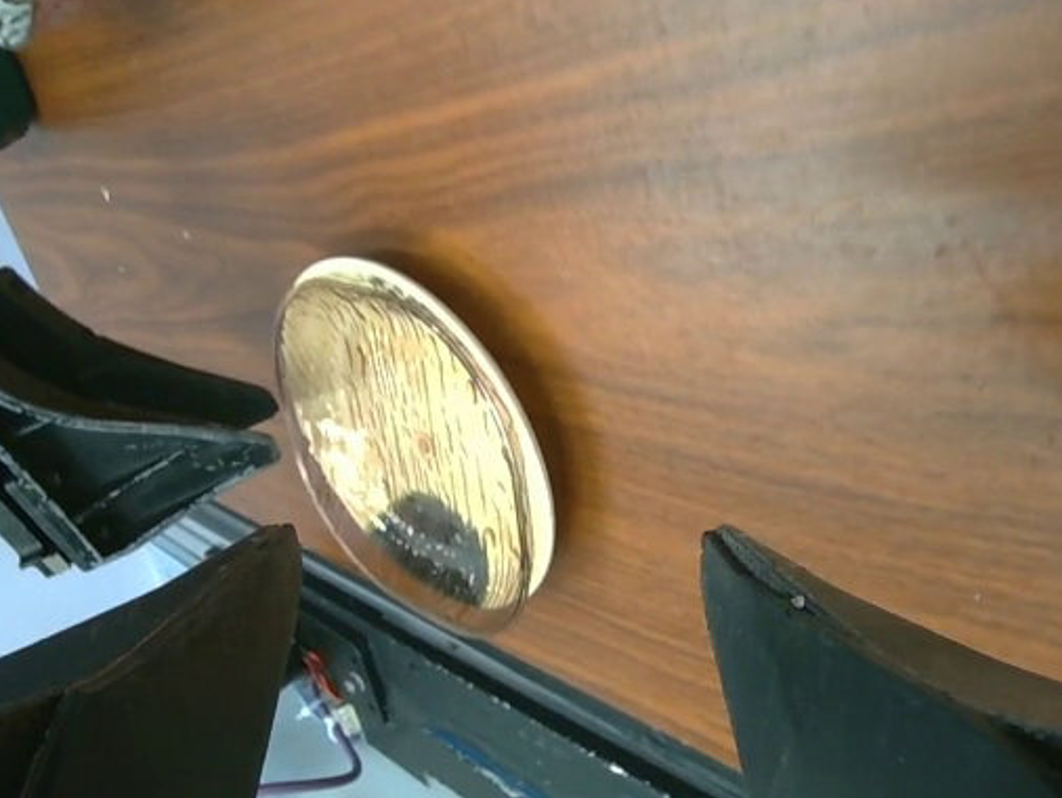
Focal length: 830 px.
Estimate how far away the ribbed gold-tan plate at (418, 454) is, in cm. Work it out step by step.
True span ≈ 15.1 cm
Edge pixels: (310, 270), (513, 616)
Apparent span = √((513 - 310)² + (616 - 270)²) = 401 px
Distance from the camera = focal length · true span / apparent span = 830 · 15.1 / 401 = 31.3 cm
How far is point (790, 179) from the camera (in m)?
0.184
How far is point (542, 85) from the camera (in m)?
0.219
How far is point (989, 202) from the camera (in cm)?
15.8
